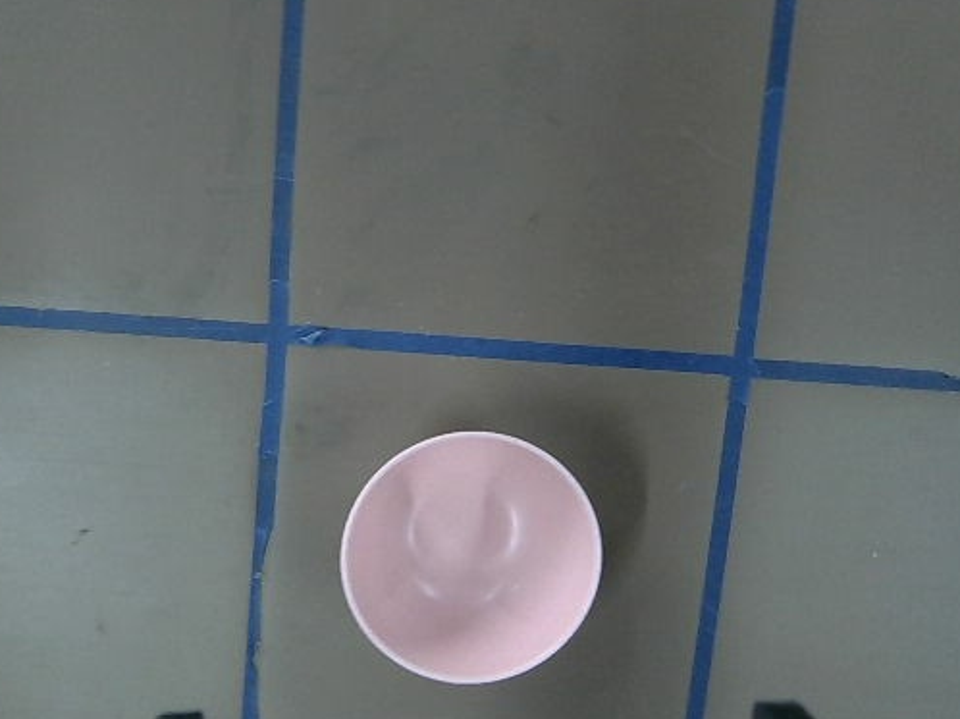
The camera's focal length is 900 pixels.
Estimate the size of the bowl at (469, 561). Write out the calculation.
Physical span ≈ 11.9 cm
Opposite edges: (342, 558), (600, 558)
Span in pixels = 600 − 342 = 258 px
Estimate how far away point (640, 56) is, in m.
0.430
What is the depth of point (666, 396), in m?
0.454
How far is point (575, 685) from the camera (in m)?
0.477
